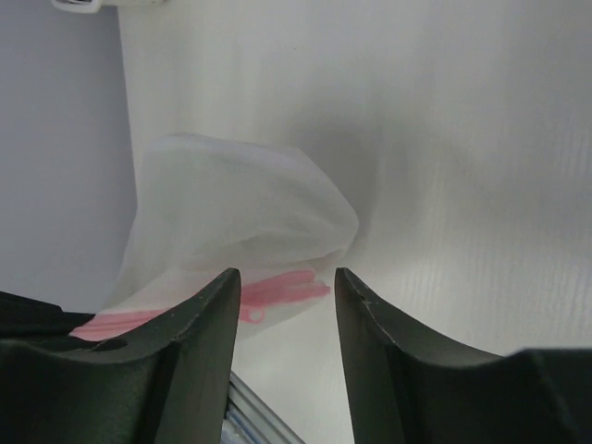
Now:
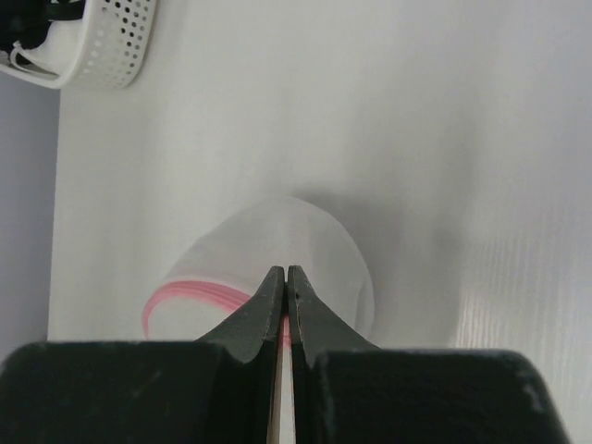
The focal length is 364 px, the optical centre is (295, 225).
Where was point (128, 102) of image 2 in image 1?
[169, 17]
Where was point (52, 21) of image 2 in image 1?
out of view
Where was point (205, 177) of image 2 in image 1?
[243, 84]
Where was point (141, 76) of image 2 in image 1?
out of view
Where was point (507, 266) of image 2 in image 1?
out of view
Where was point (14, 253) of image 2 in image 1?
[108, 189]
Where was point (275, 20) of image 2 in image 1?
out of view
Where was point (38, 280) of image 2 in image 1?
[132, 213]
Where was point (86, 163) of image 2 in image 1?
[147, 93]
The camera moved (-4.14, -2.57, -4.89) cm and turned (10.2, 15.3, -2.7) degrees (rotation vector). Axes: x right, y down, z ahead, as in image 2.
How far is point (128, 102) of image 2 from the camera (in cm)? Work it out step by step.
In image 1: (169, 17)
Lens distortion: small
Corrected for the turn = (169, 17) rotated by (-10.2, -15.3, 2.7) degrees = (73, 67)
Disparity in x = 73 - 128 = -55 px
Pixels from centre = 73 - 295 = -222 px
Depth = (focal length * move right - pixels from centre * move ahead) / disparity = (364 * (-4.14) - (-222) * (-4.89)) / (-55) = (-1506.96 - 1085.58) / (-55) = -2592.54 / (-55) = 47.1 cm
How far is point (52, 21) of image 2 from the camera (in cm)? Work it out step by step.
In image 1: out of view, so can't triangulate
Estimated depth ~ 43.3 cm
